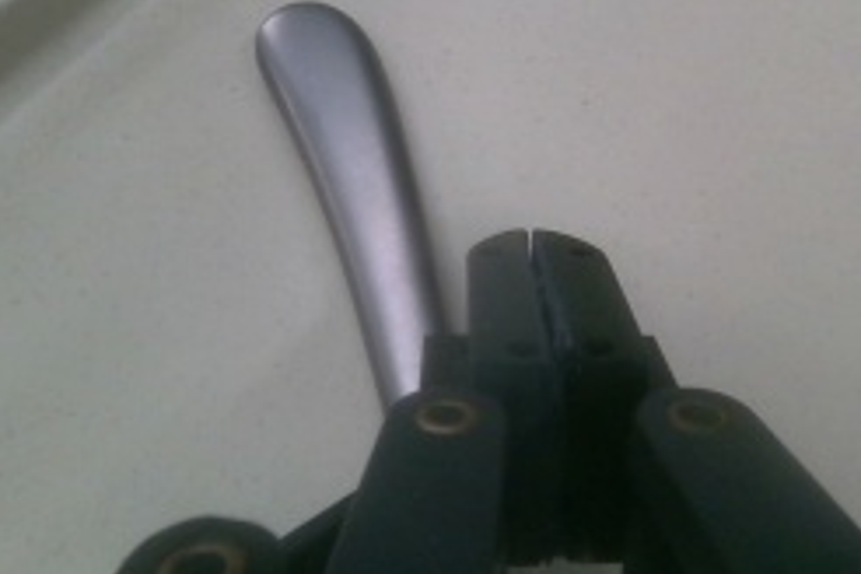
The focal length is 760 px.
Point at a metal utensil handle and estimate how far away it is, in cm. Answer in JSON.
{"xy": [351, 173], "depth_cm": 12.0}
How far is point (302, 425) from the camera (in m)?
0.11
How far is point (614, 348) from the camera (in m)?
0.08
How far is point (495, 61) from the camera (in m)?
0.13
